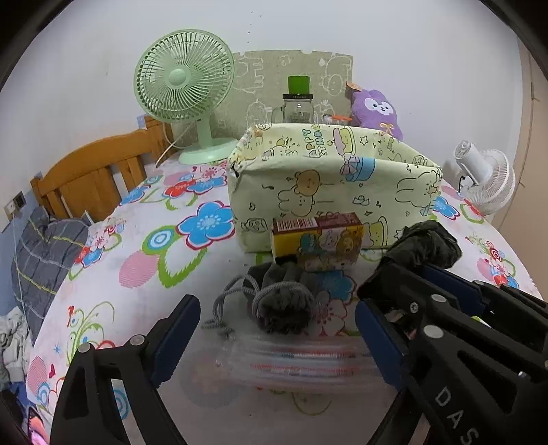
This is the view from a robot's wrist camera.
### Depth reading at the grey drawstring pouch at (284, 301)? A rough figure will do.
~12 cm

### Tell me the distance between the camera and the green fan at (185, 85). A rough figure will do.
~29 cm

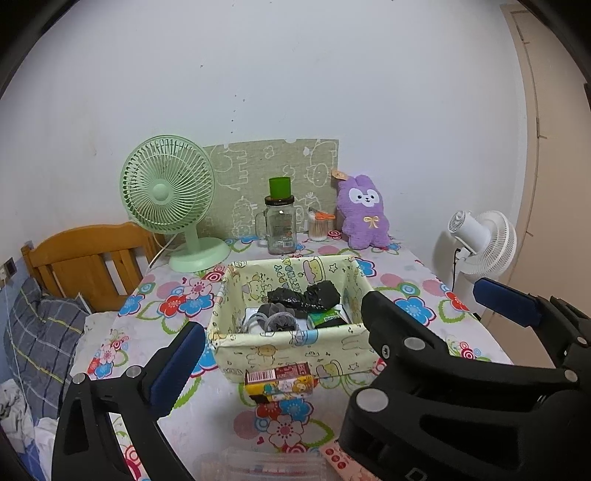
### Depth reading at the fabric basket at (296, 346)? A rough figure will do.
~22 cm

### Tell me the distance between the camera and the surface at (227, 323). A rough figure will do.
~26 cm

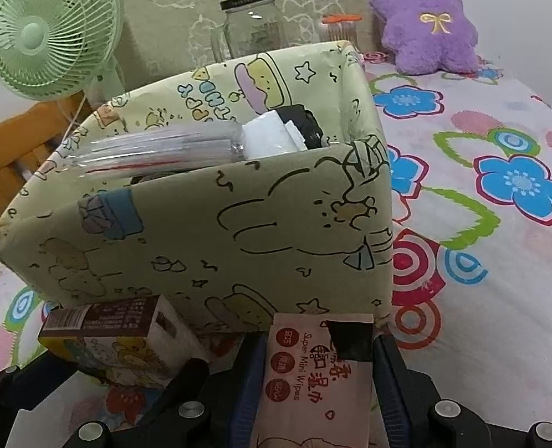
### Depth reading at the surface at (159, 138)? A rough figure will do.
~18 cm

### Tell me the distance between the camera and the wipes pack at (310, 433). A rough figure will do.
~9 cm

